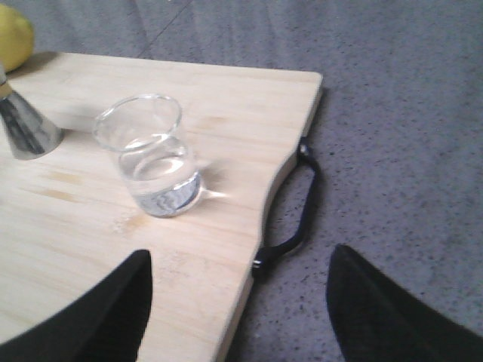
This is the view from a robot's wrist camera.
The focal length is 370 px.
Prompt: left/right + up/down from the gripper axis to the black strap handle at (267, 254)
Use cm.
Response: right: 1.3 centimeters, down: 4.2 centimeters

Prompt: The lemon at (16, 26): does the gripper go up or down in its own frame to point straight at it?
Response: up

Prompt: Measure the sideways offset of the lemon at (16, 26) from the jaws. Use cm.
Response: left: 21.9 centimeters

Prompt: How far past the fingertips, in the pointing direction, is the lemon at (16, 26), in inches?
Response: 11.6 inches

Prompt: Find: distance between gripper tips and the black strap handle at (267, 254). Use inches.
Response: 3.4 inches

